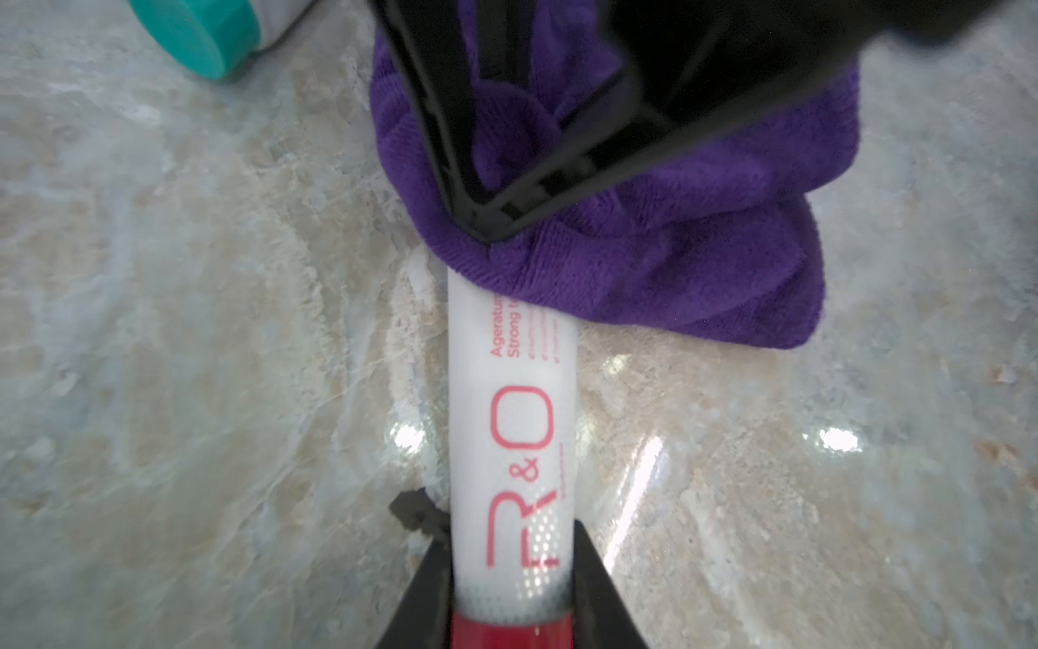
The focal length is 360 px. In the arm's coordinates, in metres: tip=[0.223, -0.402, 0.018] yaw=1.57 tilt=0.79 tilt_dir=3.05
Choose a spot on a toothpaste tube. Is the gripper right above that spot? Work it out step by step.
Toothpaste tube: at (510, 426)
Where the gripper would land: (514, 531)
Gap right in the image ≈ -0.003 m
Gap up in the image ≈ 0.024 m
Image right, in the arm's axes = (cos(yaw), sin(yaw)) = (cos(1.57), sin(1.57)) = (0.001, 1.000)
Image up, in the arm's axes = (-sin(yaw), cos(yaw)) = (-1.000, 0.001)
Move = gap right × image right + gap up × image up = -0.003 × (0.001, 1.000) + 0.024 × (-1.000, 0.001) = (-0.024, -0.003) m
Goal = tip + move = (0.223, -0.402) + (-0.024, -0.003) = (0.199, -0.405) m
Distance to move = √((-0.024)² + (-0.003)²) = 0.024 m
Lined up (within 0.02 m)? 0.024 ≥ 0.02, so no
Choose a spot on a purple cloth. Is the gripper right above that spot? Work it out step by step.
Purple cloth: at (646, 269)
Where the gripper would land: (514, 531)
Gap right in the image ≈ 0.035 m
Gap up in the image ≈ 0.064 m
Image right, in the arm's axes = (cos(yaw), sin(yaw)) = (cos(1.57), sin(1.57)) = (0.001, 1.000)
Image up, in the arm's axes = (-sin(yaw), cos(yaw)) = (-1.000, 0.001)
Move = gap right × image right + gap up × image up = 0.035 × (0.001, 1.000) + 0.064 × (-1.000, 0.001) = (-0.064, 0.035) m
Goal = tip + move = (0.223, -0.402) + (-0.064, 0.035) = (0.159, -0.367) m
Distance to move = √((-0.064)² + 0.035²) = 0.073 m
Lined up (within 0.02 m)? 0.073 ≥ 0.02, so no
